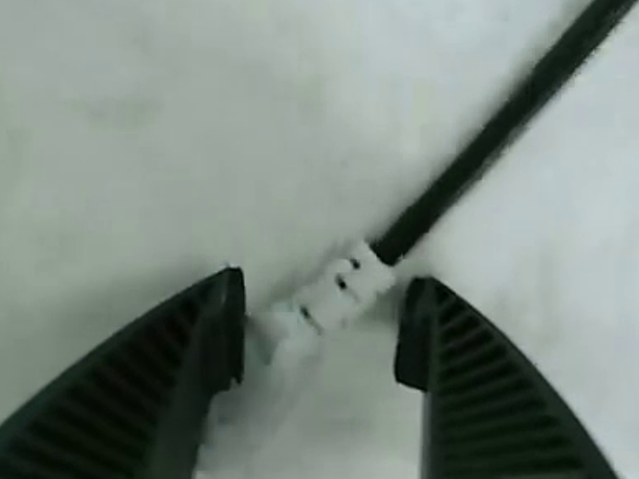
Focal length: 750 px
Query: How far off is the surface at x=218, y=374 from whoever took this picture?
A: 43.9 cm
B: 12.9 cm
C: 23.8 cm
D: 81.0 cm
Result: B
Query: Does the surface at x=372, y=246 fall at a range of less than 30 cm from the camera?
A: Yes
B: No
Result: A
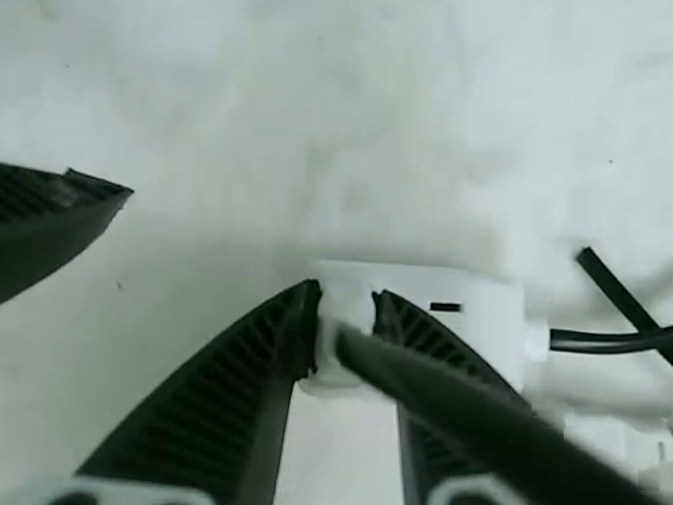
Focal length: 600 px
Query: How far off is the surface at x=436, y=237 from whoever took this picture?
A: 9.6 cm
B: 15.1 cm
C: 6.1 cm
D: 23.8 cm
Result: B
Query: Does the surface at x=80, y=396 fall at a range of less than 35 cm from the camera?
A: No
B: Yes
Result: B
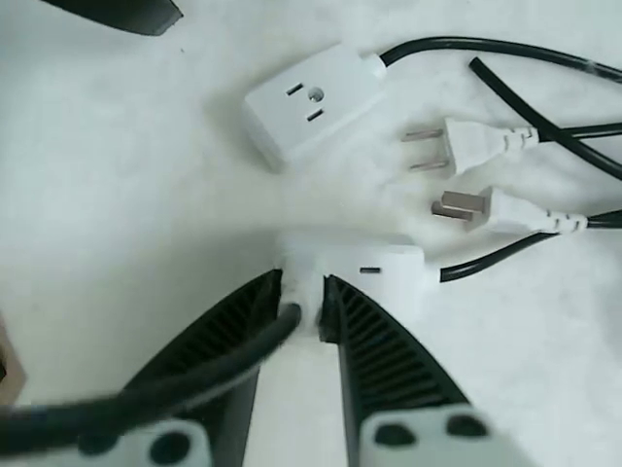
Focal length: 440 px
Query: How far off is the surface at x=450, y=106 from whoever took this picture?
A: 16.9 cm
B: 10.4 cm
Result: A
Query: Does the surface at x=325, y=173 fall at a range of less than 30 cm from the camera?
A: No
B: Yes
Result: B
